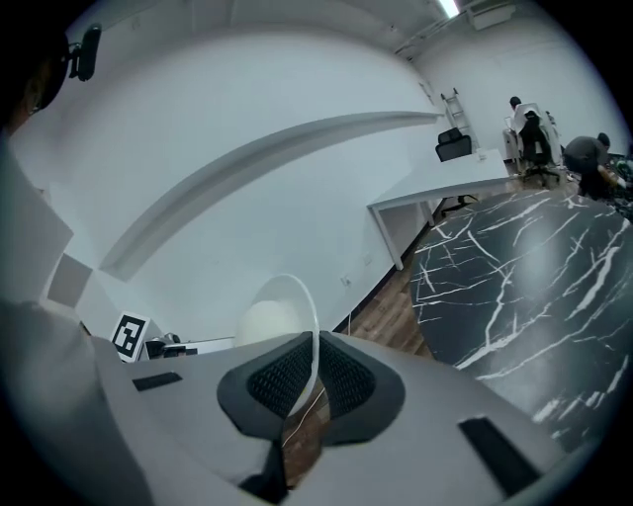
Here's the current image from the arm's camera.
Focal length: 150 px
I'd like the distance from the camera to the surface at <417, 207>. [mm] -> 1561
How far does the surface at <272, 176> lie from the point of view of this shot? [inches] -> 34.2
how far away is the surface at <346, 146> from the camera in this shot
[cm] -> 109.3
